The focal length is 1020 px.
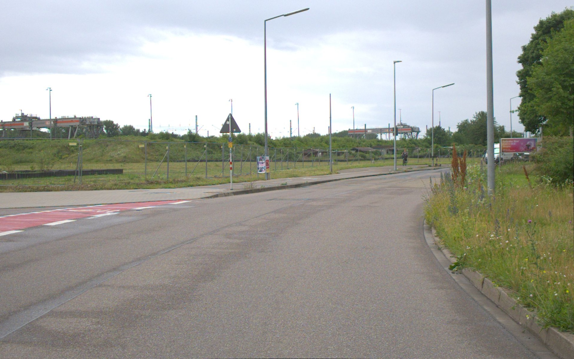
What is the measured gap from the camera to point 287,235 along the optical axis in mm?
17276

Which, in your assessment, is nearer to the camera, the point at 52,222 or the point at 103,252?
the point at 103,252

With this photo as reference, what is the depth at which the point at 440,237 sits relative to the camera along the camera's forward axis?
16950 millimetres

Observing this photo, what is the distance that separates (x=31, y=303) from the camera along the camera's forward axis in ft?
32.0

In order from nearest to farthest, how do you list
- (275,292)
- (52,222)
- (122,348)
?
(122,348) < (275,292) < (52,222)

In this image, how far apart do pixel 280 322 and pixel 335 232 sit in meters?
9.08

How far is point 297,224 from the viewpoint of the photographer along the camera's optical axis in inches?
773

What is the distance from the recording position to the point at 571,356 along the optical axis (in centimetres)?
725

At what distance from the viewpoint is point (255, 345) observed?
7.63 meters

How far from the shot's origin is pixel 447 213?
18547 mm

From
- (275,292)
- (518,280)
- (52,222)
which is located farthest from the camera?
(52,222)

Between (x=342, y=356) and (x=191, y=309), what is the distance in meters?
2.43

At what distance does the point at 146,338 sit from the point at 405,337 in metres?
2.02

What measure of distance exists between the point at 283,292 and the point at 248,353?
336cm

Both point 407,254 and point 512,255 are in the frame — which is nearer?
point 512,255

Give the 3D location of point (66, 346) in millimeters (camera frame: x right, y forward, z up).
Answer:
(-1604, 7512, -1240)

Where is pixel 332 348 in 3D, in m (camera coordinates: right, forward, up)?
(0.35, 7.54, -1.26)

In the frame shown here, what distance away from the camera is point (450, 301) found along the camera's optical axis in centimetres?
987

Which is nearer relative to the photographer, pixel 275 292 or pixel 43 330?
pixel 43 330

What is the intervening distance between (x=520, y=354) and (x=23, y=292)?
17.6ft

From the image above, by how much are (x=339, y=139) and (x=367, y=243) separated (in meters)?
54.1

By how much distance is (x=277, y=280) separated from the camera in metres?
11.4

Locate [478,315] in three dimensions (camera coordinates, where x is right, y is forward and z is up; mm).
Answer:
(1712, 9069, -1225)
